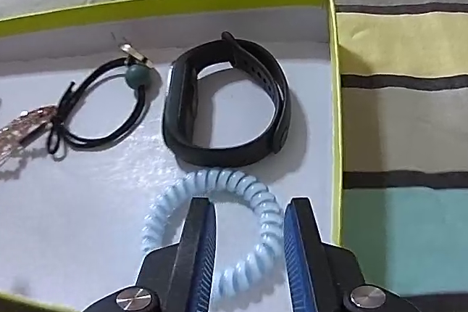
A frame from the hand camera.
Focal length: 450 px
From the image, the width of the black wristband at <251, 57> is estimated at 53 millimeters.
